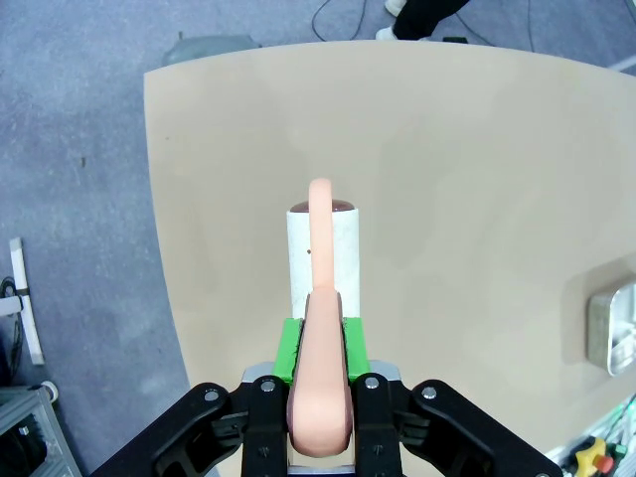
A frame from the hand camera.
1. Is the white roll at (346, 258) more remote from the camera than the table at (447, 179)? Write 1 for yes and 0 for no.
0
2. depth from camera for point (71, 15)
approx. 44.7 in
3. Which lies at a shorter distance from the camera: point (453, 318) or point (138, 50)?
point (453, 318)
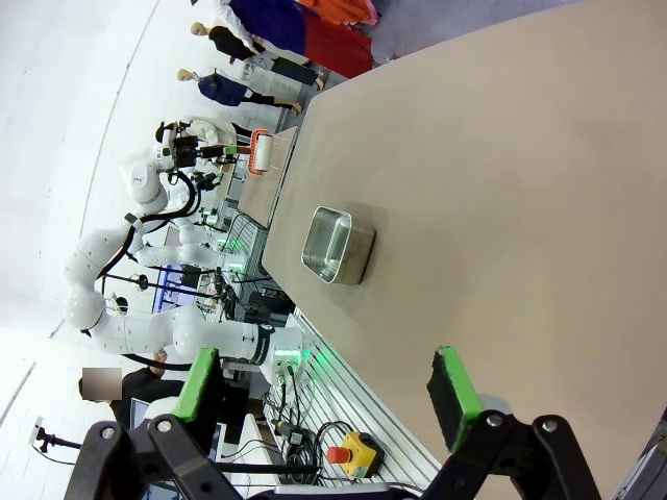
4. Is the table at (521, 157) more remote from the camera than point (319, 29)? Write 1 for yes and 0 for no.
0
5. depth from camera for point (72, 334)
approx. 151.8 in
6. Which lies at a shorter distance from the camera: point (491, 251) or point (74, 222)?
point (491, 251)
